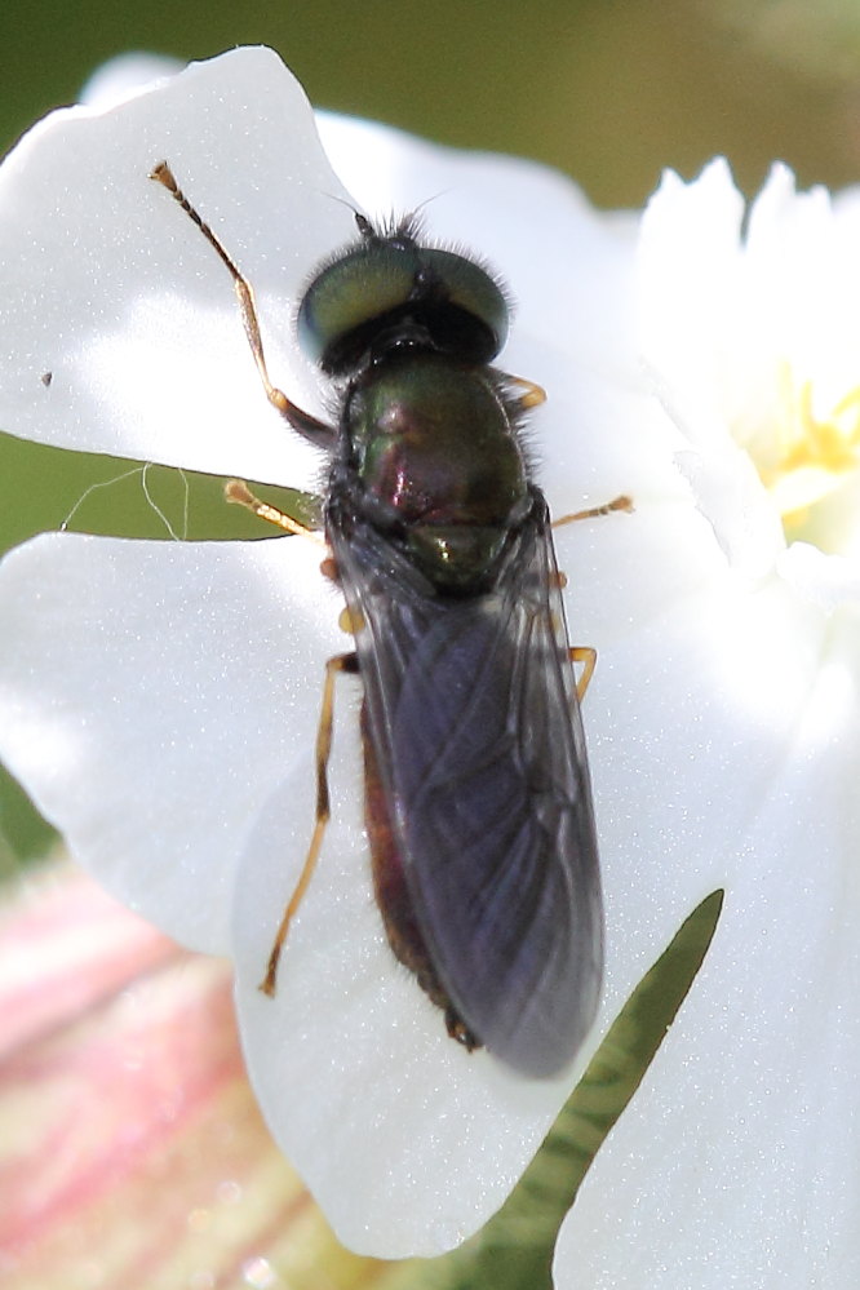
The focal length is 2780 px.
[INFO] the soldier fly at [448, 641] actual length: 10 mm
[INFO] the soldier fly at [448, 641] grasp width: 3 mm
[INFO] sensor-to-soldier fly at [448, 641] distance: 32 mm
